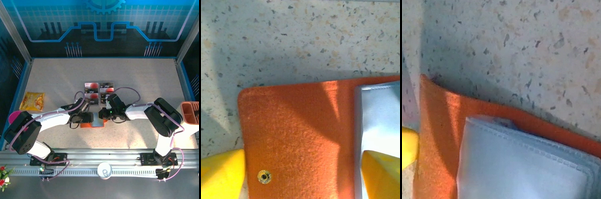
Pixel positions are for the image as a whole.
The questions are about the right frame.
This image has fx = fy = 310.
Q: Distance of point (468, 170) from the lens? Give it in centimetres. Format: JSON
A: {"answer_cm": 12.0}
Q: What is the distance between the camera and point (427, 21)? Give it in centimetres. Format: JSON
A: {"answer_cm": 17.1}
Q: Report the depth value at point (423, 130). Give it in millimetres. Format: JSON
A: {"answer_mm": 166}
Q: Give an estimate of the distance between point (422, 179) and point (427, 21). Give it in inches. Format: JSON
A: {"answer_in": 3.2}
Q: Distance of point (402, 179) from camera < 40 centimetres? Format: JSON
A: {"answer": true}
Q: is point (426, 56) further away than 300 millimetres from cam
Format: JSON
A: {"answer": false}
